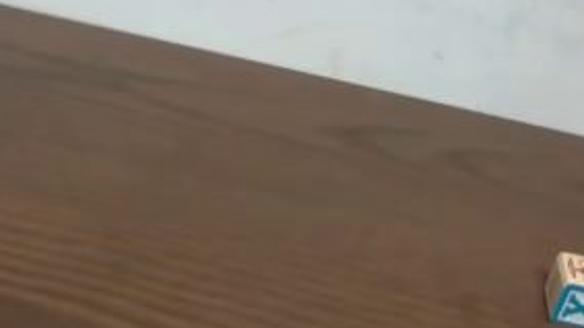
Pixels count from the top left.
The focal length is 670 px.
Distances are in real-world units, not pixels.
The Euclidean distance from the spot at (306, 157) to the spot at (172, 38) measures 21.1 centimetres.
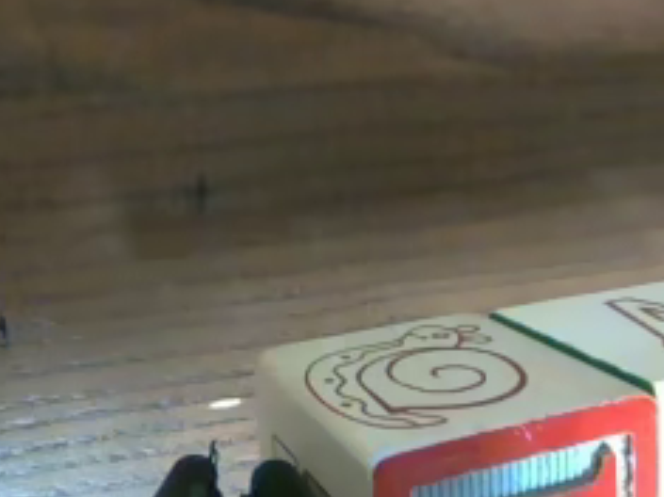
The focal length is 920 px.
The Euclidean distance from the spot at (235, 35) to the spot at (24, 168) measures 4.1 centimetres.
